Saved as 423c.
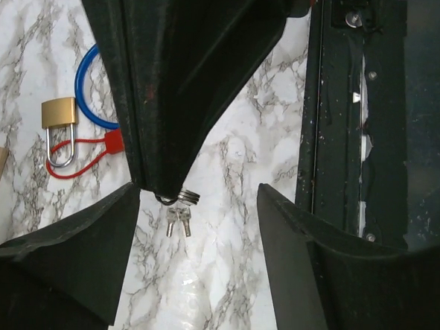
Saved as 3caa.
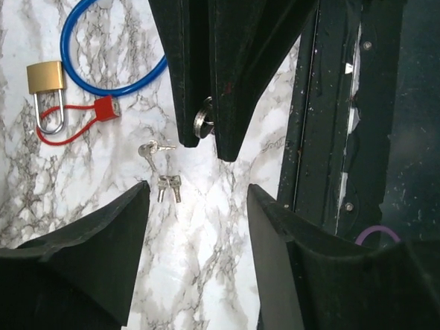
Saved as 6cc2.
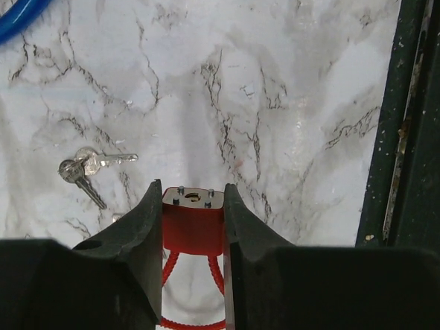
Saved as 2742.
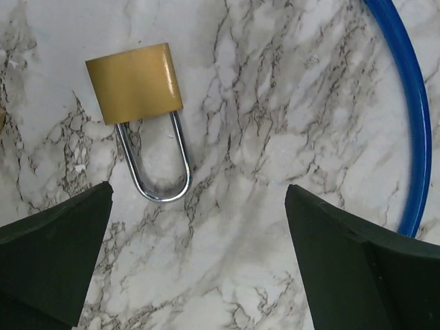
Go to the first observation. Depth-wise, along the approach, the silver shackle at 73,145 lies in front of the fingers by 224 mm.
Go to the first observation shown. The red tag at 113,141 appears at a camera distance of 442 mm.
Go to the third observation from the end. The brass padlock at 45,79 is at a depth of 451 mm.
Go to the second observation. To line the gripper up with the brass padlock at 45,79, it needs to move 251 mm left.
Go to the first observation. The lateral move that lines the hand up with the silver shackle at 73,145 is 210 mm left.
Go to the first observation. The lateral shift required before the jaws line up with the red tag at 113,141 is 141 mm left.
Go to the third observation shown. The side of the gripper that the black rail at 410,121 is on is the right.
